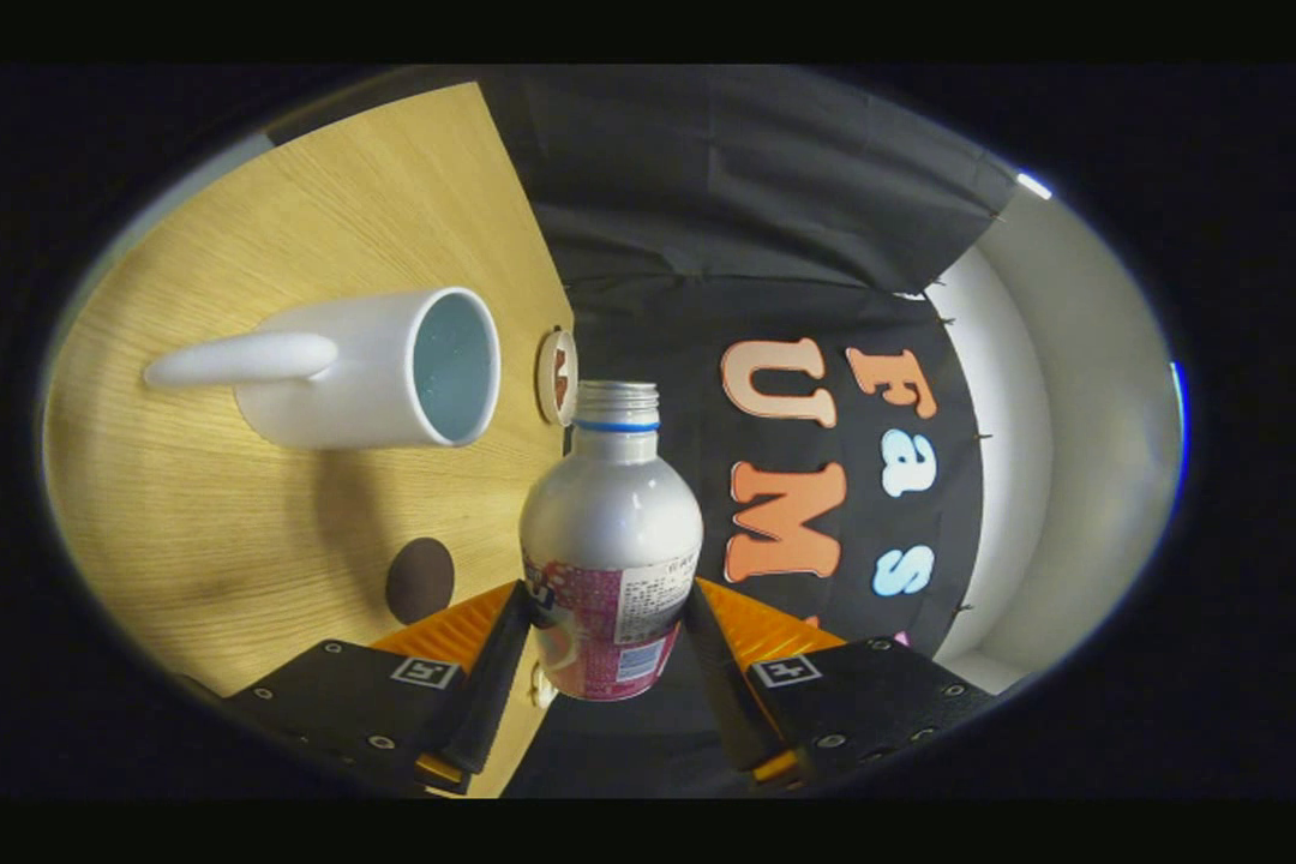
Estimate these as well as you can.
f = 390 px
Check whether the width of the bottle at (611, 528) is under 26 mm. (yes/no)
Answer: No
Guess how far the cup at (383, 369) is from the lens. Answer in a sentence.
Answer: The cup at (383, 369) sits 8.6 cm from the camera.
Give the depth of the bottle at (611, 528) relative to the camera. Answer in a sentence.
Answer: Along the camera's viewing axis, the bottle at (611, 528) is 10.5 cm out.
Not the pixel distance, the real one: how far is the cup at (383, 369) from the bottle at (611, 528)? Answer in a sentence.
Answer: The real-world distance between the cup at (383, 369) and the bottle at (611, 528) is approximately 7.9 cm.
